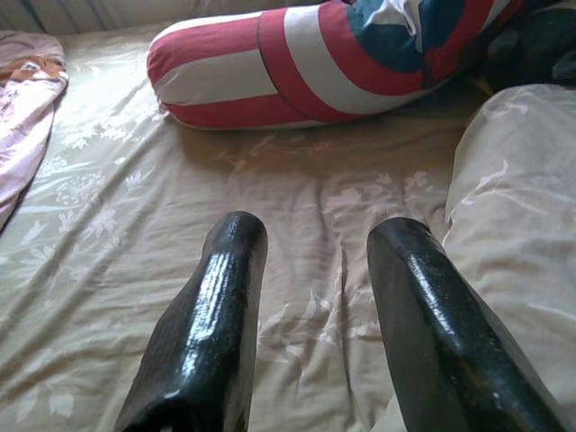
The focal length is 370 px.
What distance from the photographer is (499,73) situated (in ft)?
1.871

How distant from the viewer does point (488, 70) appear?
1.887 ft

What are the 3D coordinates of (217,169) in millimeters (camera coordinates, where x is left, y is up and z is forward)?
(133, 84, 637)

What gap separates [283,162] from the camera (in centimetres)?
63.0

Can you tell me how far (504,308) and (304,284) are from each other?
22.8 centimetres

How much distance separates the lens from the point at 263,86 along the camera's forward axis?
0.592 meters

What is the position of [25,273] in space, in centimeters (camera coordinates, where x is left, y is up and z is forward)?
(38.7, -8.1, 51.0)

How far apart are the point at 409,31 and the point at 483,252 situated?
38.9 cm

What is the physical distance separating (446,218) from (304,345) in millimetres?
266

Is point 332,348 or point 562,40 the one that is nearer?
point 332,348

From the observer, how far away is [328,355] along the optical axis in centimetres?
39.6

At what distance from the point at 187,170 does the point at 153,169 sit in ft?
0.218

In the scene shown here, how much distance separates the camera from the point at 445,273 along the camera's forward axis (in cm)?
7.2

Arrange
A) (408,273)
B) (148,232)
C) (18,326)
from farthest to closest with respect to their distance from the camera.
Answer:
(148,232)
(18,326)
(408,273)

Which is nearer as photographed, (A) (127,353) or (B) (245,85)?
(A) (127,353)

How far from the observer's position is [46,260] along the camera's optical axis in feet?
1.717

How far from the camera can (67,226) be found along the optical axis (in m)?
0.568

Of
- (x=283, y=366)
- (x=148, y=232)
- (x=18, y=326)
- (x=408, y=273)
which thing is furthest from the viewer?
(x=148, y=232)

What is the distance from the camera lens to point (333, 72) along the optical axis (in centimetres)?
57.0

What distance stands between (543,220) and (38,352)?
594 millimetres

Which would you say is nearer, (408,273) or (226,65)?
(408,273)

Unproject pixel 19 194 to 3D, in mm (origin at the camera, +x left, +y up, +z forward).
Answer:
(487, 40, 627)

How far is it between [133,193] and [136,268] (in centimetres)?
16.4
